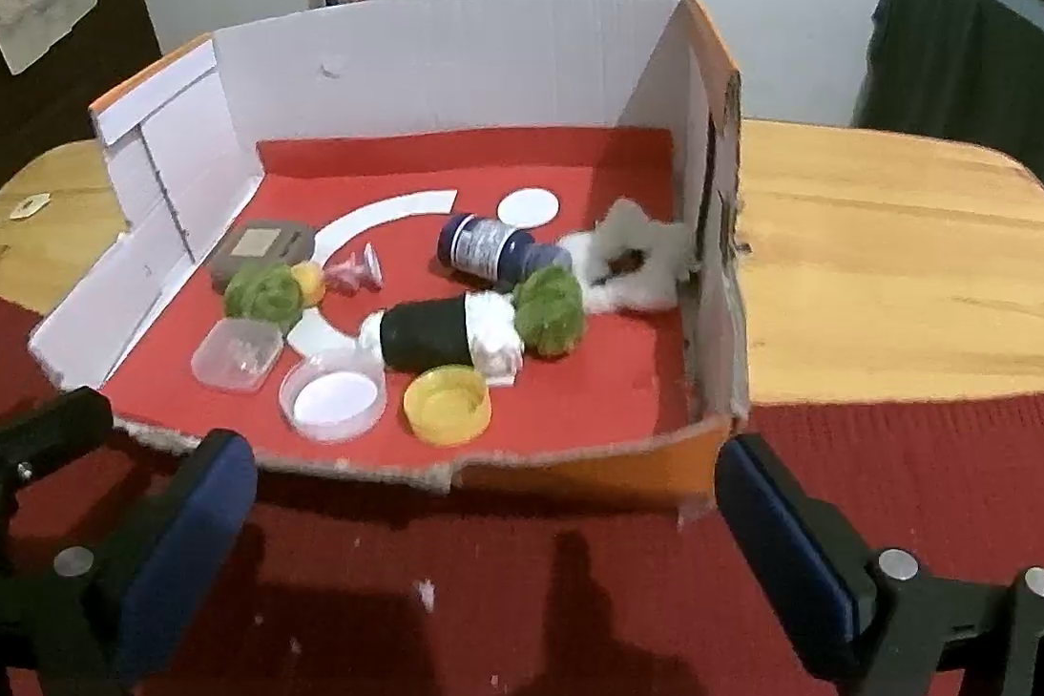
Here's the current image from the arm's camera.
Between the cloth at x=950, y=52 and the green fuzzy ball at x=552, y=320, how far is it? 41.0 inches
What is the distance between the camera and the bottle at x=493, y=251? 9.9 inches
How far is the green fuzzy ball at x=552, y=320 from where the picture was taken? 8.4 inches
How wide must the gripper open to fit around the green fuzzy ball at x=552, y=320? 1.0 inches
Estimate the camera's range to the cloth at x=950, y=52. 29.2 inches
